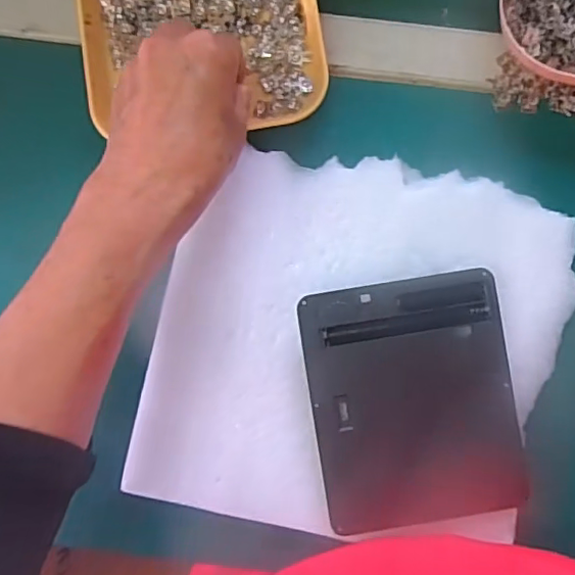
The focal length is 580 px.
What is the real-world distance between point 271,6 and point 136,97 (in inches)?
5.21

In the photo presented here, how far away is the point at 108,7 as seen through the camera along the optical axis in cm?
37.0

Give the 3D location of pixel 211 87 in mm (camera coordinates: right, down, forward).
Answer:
(-36, -97, 279)

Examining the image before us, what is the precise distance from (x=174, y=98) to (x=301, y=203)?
105mm

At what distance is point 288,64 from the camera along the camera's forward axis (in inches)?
14.07

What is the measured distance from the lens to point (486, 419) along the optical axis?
323mm

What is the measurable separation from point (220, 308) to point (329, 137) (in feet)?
0.406

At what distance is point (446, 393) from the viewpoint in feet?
1.071

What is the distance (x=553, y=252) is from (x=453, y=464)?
136 millimetres

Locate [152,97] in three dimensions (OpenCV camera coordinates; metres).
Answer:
(-0.064, -0.091, 0.278)

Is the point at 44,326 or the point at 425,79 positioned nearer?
the point at 44,326

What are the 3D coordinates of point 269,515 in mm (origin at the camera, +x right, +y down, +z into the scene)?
(-9, 129, 344)

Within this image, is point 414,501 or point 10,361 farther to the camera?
point 414,501

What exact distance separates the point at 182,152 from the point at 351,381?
0.155 meters

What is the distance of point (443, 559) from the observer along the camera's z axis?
30.4 cm

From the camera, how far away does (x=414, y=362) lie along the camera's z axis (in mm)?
328

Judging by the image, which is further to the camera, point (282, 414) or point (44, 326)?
point (282, 414)

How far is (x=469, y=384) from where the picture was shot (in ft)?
1.063

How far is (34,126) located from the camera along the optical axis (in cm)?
42.1

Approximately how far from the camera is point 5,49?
40.4 cm

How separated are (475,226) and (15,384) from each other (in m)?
0.248
